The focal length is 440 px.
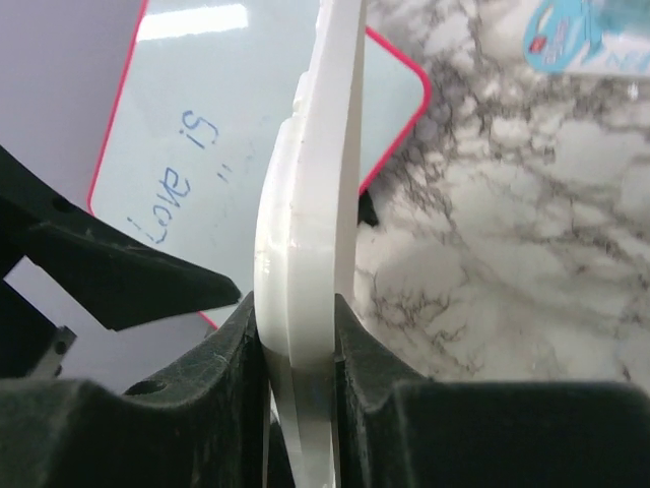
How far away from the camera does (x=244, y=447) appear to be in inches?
3.47

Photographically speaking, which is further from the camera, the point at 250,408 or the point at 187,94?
the point at 187,94

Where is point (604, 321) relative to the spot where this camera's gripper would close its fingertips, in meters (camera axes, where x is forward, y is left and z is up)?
(0.105, -0.169, -0.025)

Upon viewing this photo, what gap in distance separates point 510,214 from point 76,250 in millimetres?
278

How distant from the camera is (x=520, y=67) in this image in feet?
1.13

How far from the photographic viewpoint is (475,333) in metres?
0.32

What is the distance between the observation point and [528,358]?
285 millimetres

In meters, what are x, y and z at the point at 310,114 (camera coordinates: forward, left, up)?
(0.107, 0.004, 0.031)

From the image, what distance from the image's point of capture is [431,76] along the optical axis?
43.0 centimetres

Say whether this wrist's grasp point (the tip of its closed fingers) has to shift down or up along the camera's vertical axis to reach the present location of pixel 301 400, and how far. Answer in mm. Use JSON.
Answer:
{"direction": "down", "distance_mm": 17}

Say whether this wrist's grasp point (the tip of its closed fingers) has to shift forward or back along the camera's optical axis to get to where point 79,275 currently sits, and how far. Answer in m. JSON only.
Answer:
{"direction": "forward", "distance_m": 0.034}

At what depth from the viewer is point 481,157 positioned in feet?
1.17

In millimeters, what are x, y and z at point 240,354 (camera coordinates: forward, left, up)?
(92, 18, -23)

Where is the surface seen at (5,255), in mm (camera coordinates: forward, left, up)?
(176, 131, -5)

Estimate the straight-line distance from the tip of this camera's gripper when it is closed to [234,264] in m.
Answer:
0.40

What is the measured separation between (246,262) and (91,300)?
1.099 ft

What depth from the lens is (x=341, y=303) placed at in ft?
0.42

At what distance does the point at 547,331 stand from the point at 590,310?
0.03 meters

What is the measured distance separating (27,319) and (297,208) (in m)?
0.17

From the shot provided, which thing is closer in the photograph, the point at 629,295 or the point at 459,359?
the point at 629,295

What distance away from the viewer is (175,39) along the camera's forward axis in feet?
1.46

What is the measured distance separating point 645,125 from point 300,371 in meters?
0.27

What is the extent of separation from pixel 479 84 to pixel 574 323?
21.3 cm

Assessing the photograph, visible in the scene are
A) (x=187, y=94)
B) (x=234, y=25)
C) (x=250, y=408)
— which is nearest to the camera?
(x=250, y=408)

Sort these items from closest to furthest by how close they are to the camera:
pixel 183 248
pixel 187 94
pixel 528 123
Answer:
pixel 528 123 → pixel 187 94 → pixel 183 248

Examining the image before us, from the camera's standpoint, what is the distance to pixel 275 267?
3.58 inches

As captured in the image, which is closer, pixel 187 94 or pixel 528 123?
pixel 528 123
